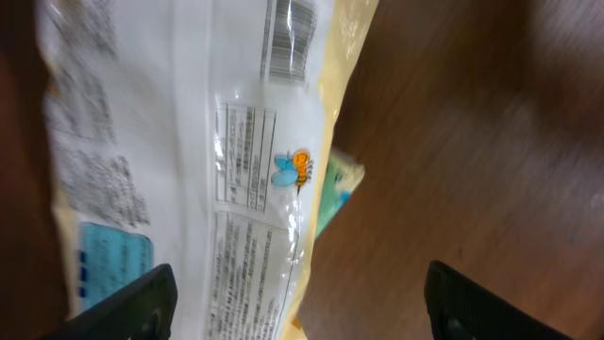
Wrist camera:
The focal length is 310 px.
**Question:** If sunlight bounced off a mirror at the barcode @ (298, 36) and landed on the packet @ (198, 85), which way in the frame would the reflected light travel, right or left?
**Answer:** Left

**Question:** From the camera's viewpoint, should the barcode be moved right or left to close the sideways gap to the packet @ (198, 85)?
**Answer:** Left

